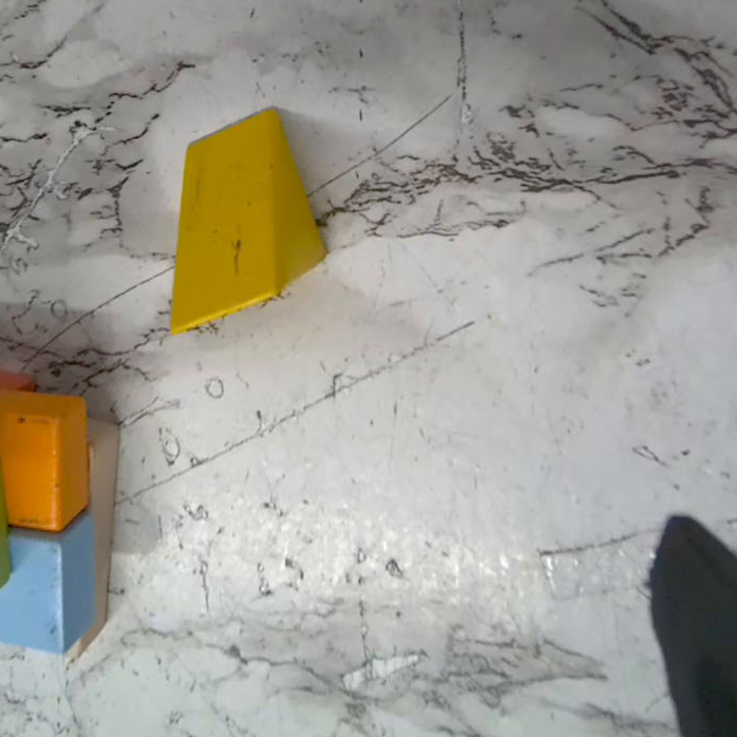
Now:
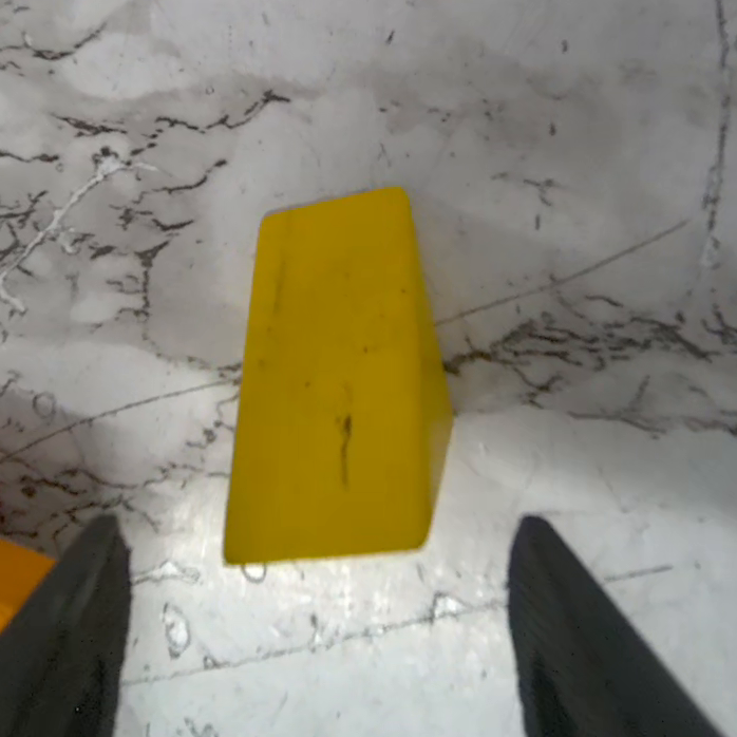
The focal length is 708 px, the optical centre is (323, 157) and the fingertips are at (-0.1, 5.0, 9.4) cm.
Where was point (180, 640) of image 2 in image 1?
[173, 451]
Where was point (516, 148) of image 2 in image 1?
[341, 69]
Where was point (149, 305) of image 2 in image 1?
[121, 223]
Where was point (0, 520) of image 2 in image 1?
[39, 389]
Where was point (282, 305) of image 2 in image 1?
[199, 192]
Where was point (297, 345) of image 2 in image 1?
[207, 212]
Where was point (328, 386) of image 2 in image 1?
[226, 228]
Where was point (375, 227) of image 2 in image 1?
[254, 132]
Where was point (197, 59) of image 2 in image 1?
[131, 50]
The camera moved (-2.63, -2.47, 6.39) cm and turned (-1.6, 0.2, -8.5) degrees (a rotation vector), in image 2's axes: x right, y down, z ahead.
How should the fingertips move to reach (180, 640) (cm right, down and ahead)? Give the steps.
Same point in image 1: (173, 451)
Lens distortion: small
Without the rotation = (173, 451) rotated by (1.6, -0.2, 8.5) degrees = (132, 403)
Disparity in y = 403 - 640 = -237 px
Pixels from centre = 403 - 157 = 246 px
Depth = (focal length × move down - pixels from centre × move ahead) / disparity = (708 × (-2.47) - 246 × 6.39) / (-237) = (-1748.76 - 1571.94) / (-237) = -3320.7 / (-237) = 14.0 cm
Right of the camera ≈ -2.8 cm
Down from the camera ≈ 9.0 cm
From the fingertips = (right, down, depth) - fingertips = (-2.8, 9.0, 14.0) - (-0.1, 5.0, 9.4) = (-2.7, 4.0, 4.6) cm
Is that point where the fingertips would close? no
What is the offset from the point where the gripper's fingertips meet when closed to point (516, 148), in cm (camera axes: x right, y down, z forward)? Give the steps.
Same point in image 1: (341, 69)
Lens distortion: small
Without the rotation = (341, 69) rotated by (1.6, -0.2, 8.5) degrees = (353, 52)
Disparity in x = 353 - 516 = -163 px
Pixels from centre = 353 - 323 = 30 px
Depth = (focal length × move right - pixels from centre × move ahead) / disparity = (708 × (-2.63) - 30 × 6.39) / (-163) = (-1862.04 - 191.7) / (-163) = -2053.74 / (-163) = 12.6 cm
Right of the camera = (x - centre x) × depth / focal length = (516 - 323) × 12.6 / 708 = 3.4 cm
Down from the camera = (y - centre y) × depth / focal length = (148 - 157) × 12.6 / 708 = -0.2 cm
From the fingertips = (right, down, depth) - fingertips = (3.4, -0.2, 12.6) - (-0.1, 5.0, 9.4) = (3.5, -5.2, 3.2) cm
Is that point where the fingertips would close? no
